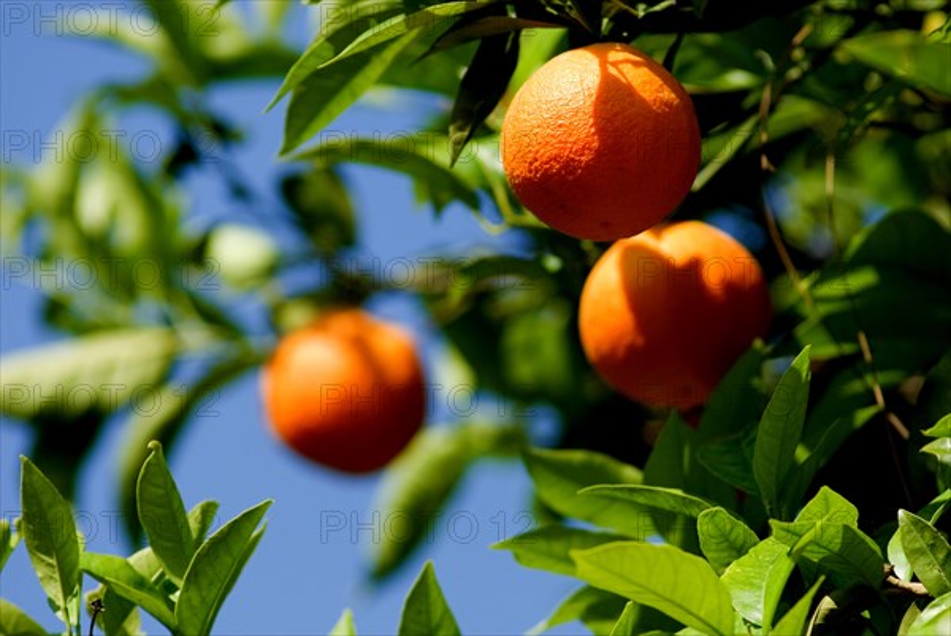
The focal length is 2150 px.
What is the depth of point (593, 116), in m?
0.737
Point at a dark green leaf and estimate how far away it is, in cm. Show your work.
Pixel: (782, 435)
Edges: (767, 511), (805, 348)
Size in pixels = sqrt((805 - 767)**2 + (511 - 348)**2) = 167 px
Actual size ~ 5.7 cm
Distance = focal length * actual size / size in pixels = 2150 * 5.7 / 167 = 73.4 cm
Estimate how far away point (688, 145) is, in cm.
74.6
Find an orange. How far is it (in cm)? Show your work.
Pixel: (601, 141)
Edges: (503, 156), (698, 129)
Size in pixels = sqrt((698 - 503)**2 + (156 - 129)**2) = 197 px
Actual size ~ 6.8 cm
Distance = focal length * actual size / size in pixels = 2150 * 6.8 / 197 = 74.2 cm
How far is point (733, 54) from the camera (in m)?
0.939
